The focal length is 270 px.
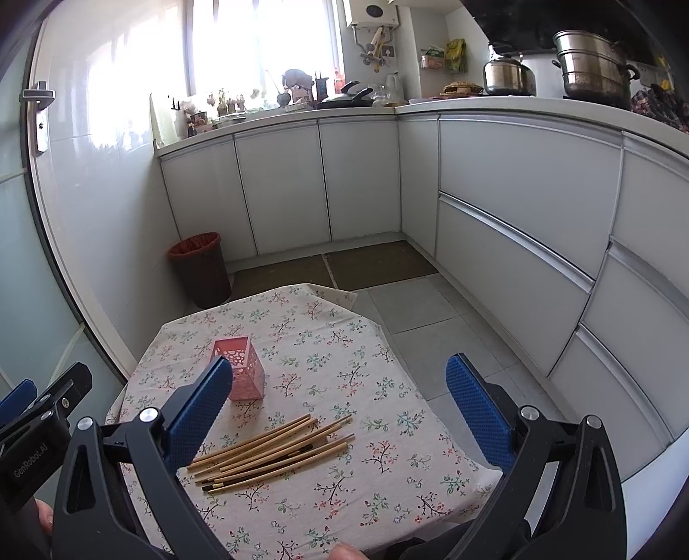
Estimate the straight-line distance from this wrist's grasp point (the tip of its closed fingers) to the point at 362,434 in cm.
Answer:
31.9

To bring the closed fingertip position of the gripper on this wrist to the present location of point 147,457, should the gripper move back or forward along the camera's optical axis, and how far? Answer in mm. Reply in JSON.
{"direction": "back", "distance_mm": 84}

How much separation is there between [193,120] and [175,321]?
144.1 centimetres

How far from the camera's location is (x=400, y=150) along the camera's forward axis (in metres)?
1.225

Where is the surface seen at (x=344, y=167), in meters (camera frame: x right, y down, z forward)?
(0.021, -0.579, 1.229)

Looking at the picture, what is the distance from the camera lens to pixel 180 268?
40.52 inches

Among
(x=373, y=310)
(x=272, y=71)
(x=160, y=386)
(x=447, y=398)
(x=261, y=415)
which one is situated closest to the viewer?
(x=261, y=415)

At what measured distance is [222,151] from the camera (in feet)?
3.445

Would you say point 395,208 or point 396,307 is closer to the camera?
point 396,307

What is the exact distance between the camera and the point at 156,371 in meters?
0.502

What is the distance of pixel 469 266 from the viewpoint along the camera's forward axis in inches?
35.76

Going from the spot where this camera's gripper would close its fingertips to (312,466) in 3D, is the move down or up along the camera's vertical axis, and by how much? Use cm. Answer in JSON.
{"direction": "down", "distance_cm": 23.8}

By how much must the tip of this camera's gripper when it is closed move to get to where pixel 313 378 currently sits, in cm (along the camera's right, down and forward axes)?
(-5.1, 14.2, 35.0)

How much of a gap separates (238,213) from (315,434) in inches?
45.16

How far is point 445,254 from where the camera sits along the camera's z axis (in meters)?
1.063

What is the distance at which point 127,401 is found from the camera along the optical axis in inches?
16.31

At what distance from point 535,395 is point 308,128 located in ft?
4.584

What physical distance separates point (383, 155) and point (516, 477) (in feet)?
4.570

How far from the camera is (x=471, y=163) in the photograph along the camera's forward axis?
73.5 centimetres

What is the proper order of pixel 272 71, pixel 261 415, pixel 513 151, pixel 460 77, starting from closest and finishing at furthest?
pixel 261 415 → pixel 513 151 → pixel 460 77 → pixel 272 71

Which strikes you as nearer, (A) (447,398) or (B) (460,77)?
(A) (447,398)

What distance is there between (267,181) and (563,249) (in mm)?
1217

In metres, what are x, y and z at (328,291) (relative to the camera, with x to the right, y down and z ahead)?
(-0.033, 0.020, 0.784)

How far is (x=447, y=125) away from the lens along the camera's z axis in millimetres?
782

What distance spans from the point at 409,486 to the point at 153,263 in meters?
1.140

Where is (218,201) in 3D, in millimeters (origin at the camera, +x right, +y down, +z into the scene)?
(-604, -410, 1172)
